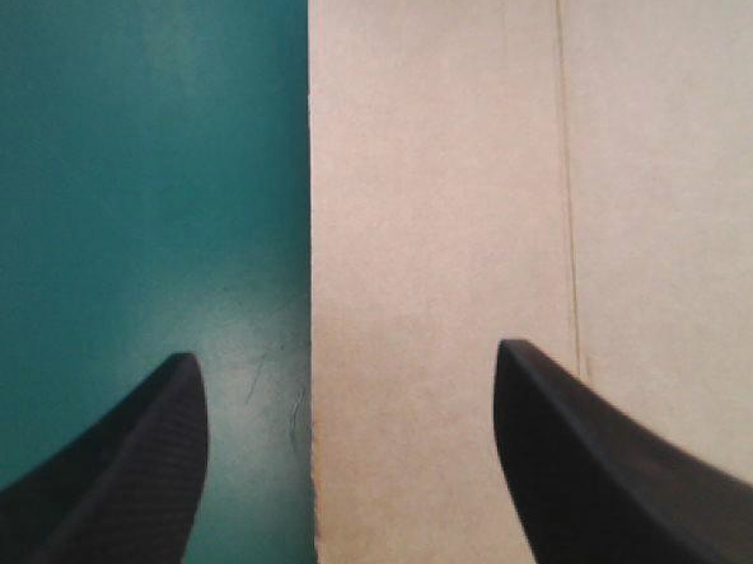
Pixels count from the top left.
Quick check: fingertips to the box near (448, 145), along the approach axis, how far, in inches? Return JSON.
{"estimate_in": 6.2}
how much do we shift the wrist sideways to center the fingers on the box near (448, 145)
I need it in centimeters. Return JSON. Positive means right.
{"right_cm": 4.5}
